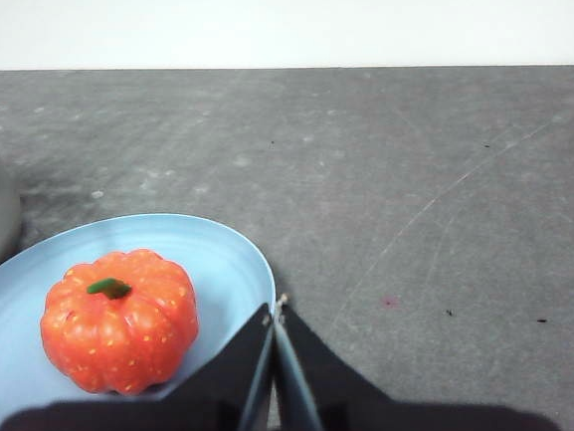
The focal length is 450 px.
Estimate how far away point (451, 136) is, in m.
0.481
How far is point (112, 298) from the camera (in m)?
0.228
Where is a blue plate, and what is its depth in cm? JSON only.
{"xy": [2, 373], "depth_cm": 26.2}
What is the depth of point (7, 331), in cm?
28.7
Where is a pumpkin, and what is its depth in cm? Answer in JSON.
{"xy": [119, 321], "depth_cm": 22.0}
